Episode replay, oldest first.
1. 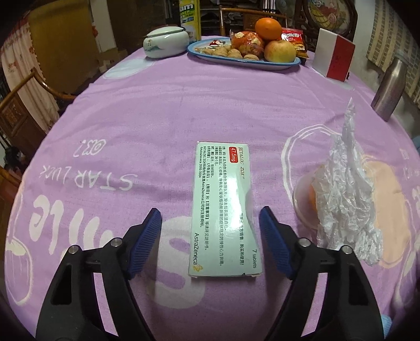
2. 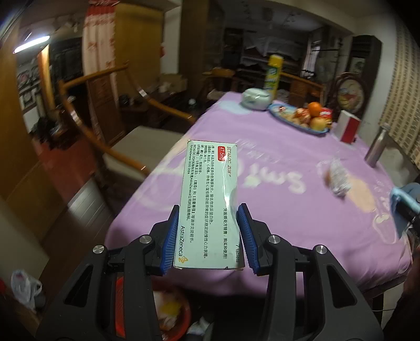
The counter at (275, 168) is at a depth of 38 centimetres.
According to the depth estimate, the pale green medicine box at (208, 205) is 11 centimetres from the camera.
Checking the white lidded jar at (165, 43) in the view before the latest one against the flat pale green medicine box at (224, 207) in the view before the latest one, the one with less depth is the flat pale green medicine box.
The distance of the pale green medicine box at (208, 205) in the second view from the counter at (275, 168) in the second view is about 32 centimetres.
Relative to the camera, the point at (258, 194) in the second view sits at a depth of 31 centimetres.
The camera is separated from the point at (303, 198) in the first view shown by 12 centimetres.
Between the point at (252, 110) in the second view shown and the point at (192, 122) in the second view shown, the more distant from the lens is the point at (192, 122) in the second view shown.
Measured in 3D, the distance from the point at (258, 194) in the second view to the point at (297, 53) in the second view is 556 centimetres.
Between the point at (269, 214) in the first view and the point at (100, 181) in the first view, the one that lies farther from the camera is the point at (100, 181) in the first view.
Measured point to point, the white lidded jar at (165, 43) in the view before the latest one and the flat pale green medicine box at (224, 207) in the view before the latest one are 43 centimetres apart.
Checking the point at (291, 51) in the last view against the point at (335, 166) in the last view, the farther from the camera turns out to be the point at (291, 51) in the last view.
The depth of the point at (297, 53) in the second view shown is 358 centimetres.
